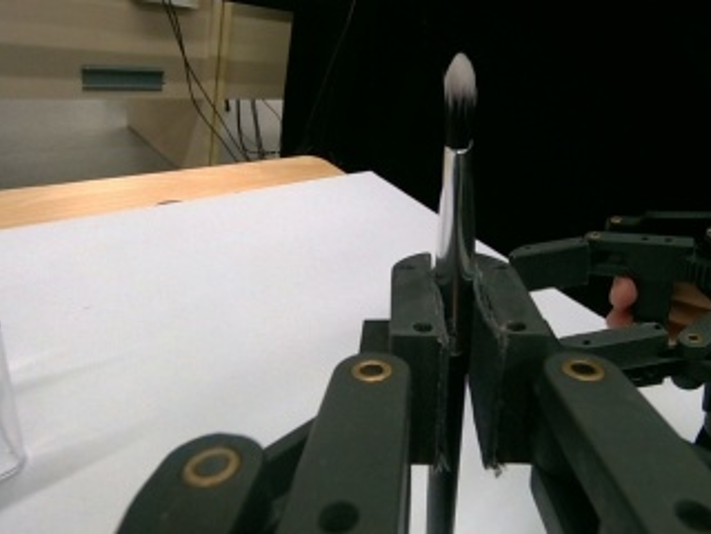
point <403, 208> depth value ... 0.571 meters
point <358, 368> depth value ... 0.074 meters
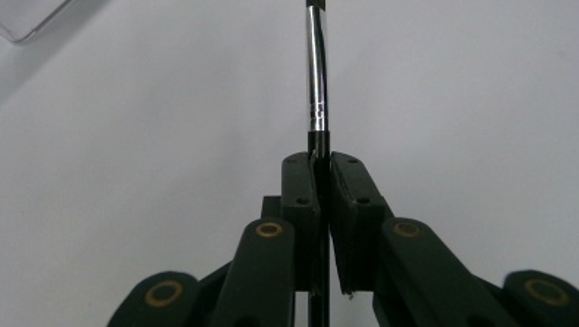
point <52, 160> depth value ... 0.160 meters
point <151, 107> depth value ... 0.163 meters
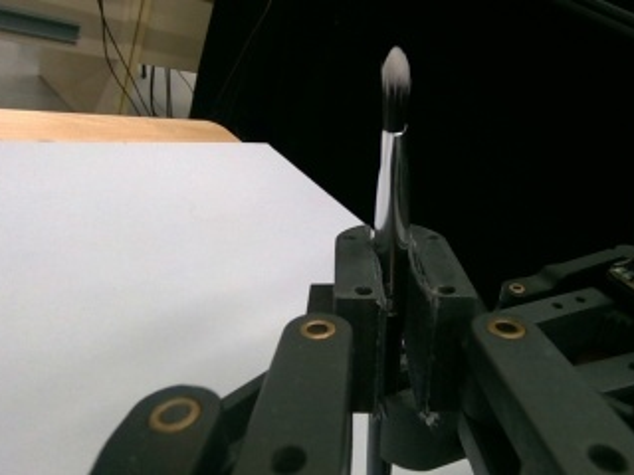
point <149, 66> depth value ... 1.604 meters
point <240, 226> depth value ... 0.404 meters
